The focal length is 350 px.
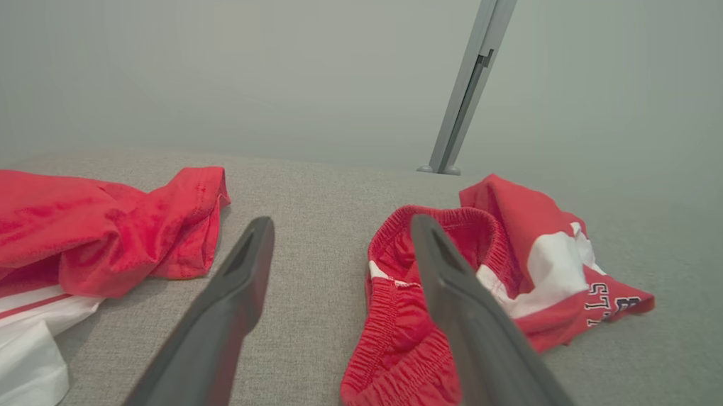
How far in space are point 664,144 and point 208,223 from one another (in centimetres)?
106.3

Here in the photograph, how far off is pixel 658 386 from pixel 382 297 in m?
0.212

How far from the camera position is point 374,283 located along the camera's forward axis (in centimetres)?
24.4

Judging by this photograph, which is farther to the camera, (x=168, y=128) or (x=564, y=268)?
(x=168, y=128)

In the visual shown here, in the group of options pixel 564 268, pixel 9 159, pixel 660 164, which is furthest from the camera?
pixel 660 164

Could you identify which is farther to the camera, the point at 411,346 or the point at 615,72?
the point at 615,72

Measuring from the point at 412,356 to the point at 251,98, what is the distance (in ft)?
2.033

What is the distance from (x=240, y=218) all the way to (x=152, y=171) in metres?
0.143

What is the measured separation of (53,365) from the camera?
0.170 m

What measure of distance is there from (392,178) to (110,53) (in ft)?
1.831

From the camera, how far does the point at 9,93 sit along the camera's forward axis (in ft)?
1.970

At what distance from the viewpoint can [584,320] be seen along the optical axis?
0.250 m

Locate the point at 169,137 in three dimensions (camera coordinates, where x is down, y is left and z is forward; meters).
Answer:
(-0.133, 0.389, 0.692)

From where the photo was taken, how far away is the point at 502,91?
0.743 m

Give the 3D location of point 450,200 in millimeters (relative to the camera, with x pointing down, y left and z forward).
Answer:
(-3, -106, 420)

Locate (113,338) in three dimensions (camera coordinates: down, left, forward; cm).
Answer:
(8.4, 15.3, 20.6)

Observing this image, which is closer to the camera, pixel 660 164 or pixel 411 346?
pixel 411 346

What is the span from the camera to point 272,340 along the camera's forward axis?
0.732 feet

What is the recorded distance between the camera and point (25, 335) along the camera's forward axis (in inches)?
6.41

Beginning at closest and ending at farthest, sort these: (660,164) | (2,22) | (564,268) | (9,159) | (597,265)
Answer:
(564,268) < (597,265) < (2,22) < (9,159) < (660,164)

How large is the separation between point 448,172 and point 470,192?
0.561 m

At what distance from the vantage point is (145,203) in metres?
0.261

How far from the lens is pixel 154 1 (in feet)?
1.836
